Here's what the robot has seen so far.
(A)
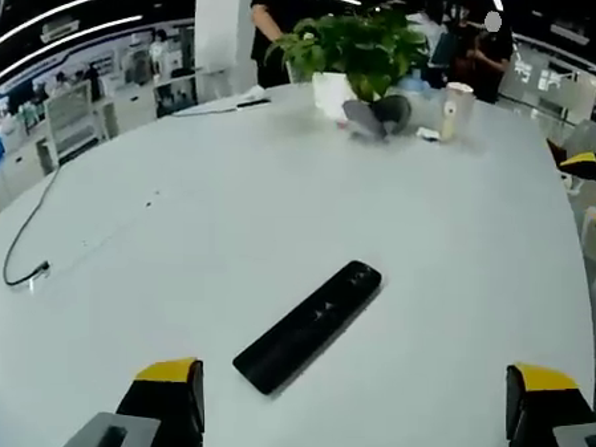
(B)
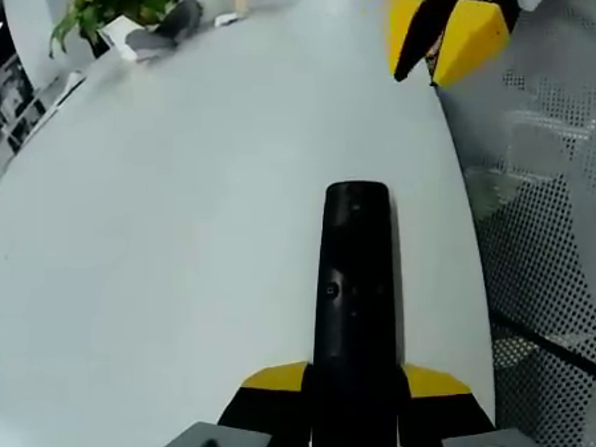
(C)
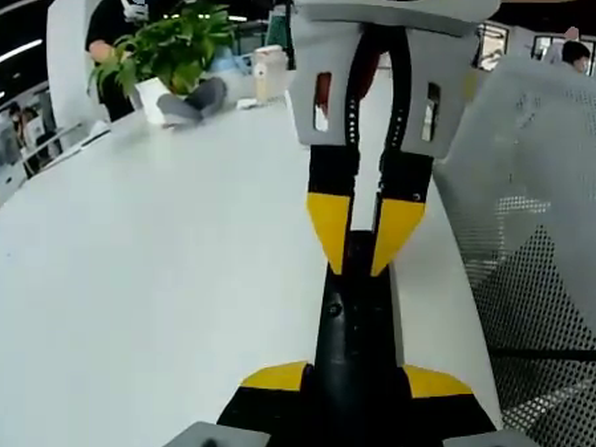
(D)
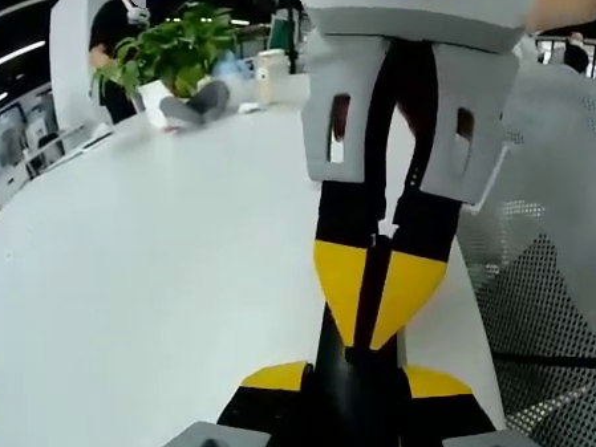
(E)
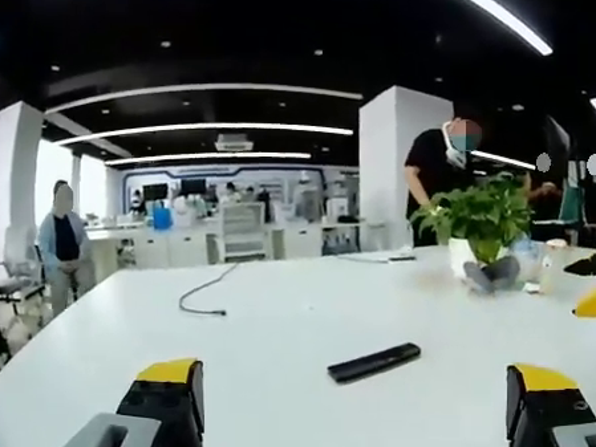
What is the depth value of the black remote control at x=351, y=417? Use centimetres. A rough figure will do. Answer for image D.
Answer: 9 centimeters
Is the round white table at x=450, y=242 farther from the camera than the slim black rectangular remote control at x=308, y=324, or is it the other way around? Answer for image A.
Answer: The round white table
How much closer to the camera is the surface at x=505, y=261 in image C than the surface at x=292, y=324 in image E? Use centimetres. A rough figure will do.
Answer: 37 centimeters
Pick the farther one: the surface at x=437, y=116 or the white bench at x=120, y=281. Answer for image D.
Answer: The white bench at x=120, y=281
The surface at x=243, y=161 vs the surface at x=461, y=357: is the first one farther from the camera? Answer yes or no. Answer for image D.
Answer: Yes
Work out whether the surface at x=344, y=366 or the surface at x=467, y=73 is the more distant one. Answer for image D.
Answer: The surface at x=344, y=366
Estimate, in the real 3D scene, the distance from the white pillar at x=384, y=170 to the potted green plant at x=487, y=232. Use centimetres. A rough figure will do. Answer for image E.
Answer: 283 centimeters
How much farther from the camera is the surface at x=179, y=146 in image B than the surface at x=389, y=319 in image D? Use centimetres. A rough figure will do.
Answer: 13 centimeters
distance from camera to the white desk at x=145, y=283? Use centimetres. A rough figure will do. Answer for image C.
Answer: 19 centimeters
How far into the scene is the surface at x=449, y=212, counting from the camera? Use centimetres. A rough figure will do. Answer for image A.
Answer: 34 centimeters
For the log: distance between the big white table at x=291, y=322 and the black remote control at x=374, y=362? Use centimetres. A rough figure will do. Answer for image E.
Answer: 23 centimeters
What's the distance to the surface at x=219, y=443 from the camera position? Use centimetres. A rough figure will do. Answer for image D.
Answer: 6 centimeters
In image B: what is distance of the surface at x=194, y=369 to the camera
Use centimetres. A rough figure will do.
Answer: 14 centimeters
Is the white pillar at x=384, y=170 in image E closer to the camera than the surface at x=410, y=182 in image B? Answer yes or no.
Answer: No
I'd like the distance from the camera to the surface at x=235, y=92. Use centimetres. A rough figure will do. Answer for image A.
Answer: 260 centimeters
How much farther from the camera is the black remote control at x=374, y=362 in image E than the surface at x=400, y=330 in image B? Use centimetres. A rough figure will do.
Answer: 24 centimeters
